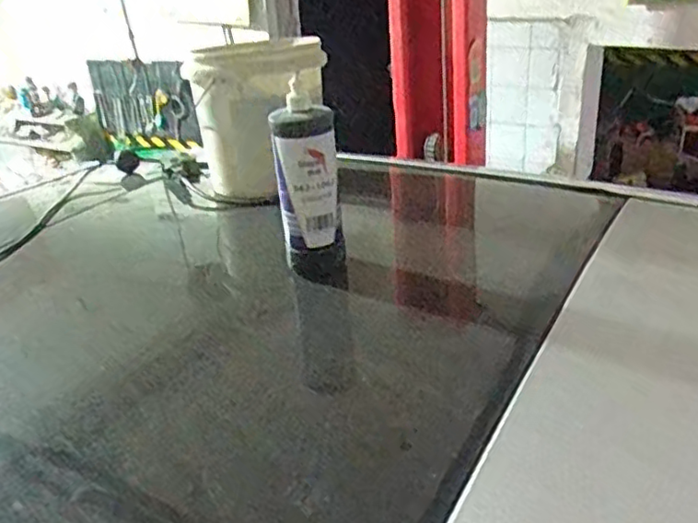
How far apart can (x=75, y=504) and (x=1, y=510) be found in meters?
0.069

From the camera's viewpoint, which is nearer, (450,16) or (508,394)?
(508,394)

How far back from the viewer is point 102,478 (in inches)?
24.35

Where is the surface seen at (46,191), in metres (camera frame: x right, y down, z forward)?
(-0.959, -0.223, 2.039)

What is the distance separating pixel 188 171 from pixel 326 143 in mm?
752

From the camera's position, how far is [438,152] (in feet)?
8.147

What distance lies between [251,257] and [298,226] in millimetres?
516

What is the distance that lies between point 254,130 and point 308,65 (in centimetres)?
16.5

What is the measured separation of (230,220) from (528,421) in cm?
86.1

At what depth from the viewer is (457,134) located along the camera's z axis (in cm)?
242.9

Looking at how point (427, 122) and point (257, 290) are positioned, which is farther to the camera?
point (427, 122)

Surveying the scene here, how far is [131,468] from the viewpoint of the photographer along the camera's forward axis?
61.8 cm

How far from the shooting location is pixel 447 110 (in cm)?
240.7

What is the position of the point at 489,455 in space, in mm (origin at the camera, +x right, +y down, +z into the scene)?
(127, 176, 583)

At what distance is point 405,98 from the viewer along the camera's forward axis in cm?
246.2

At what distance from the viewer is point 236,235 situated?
1.364m

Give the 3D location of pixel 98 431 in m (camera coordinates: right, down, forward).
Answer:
(-0.265, 0.180, 0.680)

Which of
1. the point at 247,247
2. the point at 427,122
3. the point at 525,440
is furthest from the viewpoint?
the point at 427,122

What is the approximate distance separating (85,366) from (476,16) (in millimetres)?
1708

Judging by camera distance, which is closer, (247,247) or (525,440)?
(525,440)

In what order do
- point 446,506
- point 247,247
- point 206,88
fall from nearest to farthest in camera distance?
point 446,506
point 206,88
point 247,247

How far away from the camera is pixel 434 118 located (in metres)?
2.468

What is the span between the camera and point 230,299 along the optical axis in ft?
4.588
